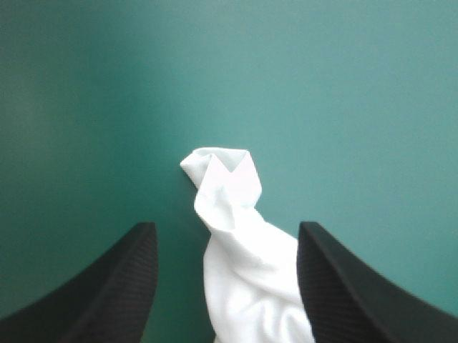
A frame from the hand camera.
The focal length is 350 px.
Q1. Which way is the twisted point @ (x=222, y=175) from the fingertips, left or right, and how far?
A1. 0.3 cm to the left.

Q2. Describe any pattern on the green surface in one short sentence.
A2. The green surface looks plain, with no obvious pattern.

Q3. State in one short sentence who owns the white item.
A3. I can't tell from the photo who owns the white item.

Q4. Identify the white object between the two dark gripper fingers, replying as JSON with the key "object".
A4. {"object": "a piece of soft, crumpled material, such as cloth or tissue"}

